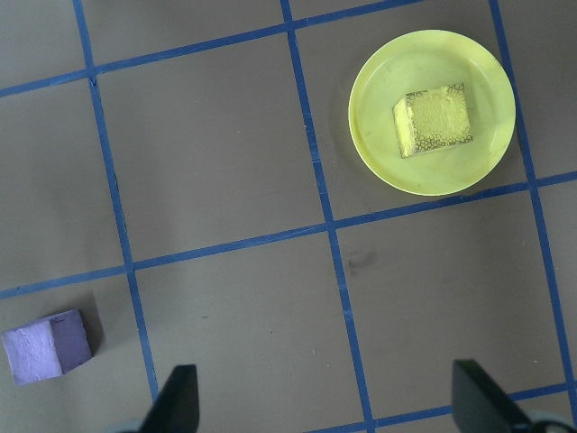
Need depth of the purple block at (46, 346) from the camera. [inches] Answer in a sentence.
The purple block at (46, 346) sits about 17.3 in away.
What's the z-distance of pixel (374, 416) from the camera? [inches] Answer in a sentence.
The depth is 19.3 in.
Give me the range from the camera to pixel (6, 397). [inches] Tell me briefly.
Estimated at 19.8 in.
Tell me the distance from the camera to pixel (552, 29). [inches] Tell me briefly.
Close to 18.7 in.
